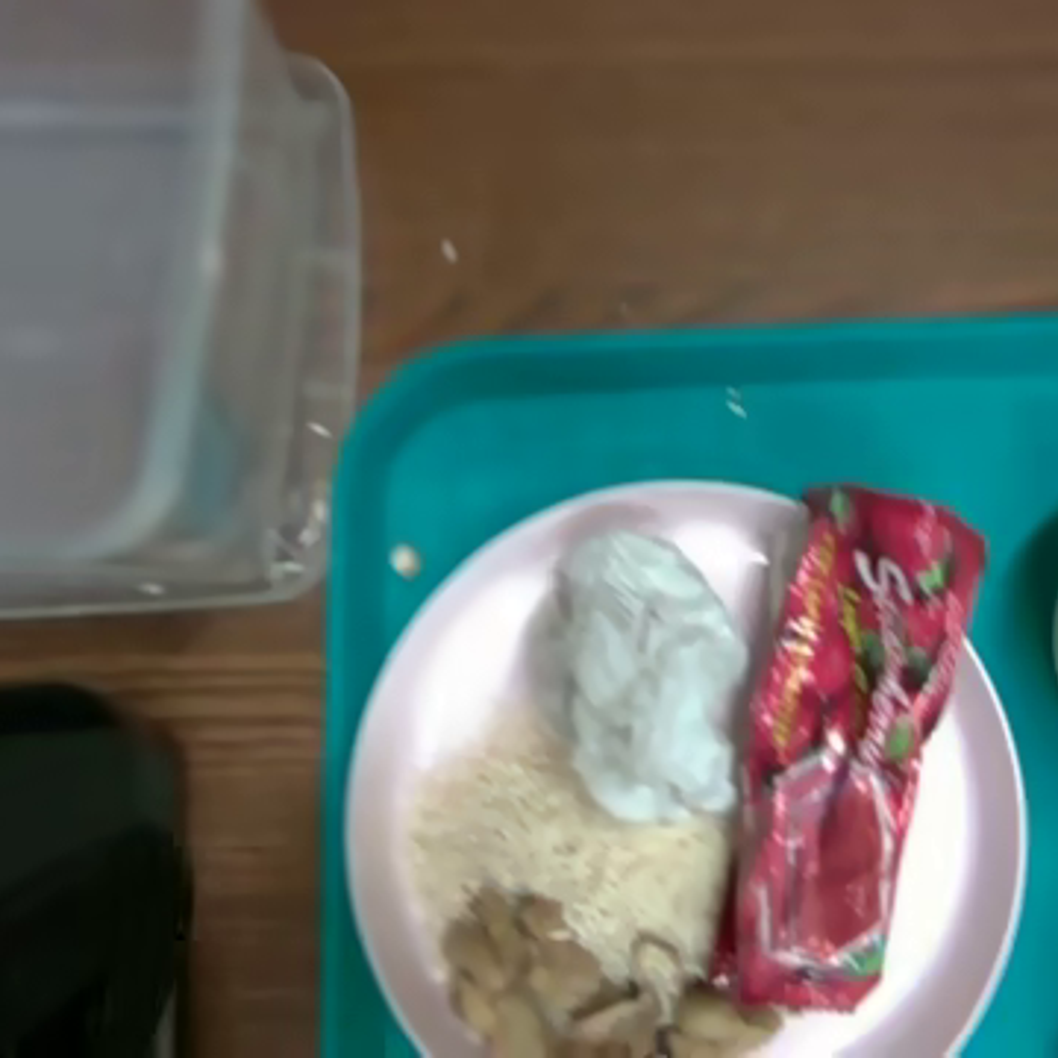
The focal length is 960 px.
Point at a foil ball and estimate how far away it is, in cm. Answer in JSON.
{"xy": [650, 674], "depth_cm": 26.0}
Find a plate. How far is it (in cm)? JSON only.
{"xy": [433, 683], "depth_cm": 27.9}
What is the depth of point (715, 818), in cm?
27.0
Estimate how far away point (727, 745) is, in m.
0.260
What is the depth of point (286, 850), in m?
0.279
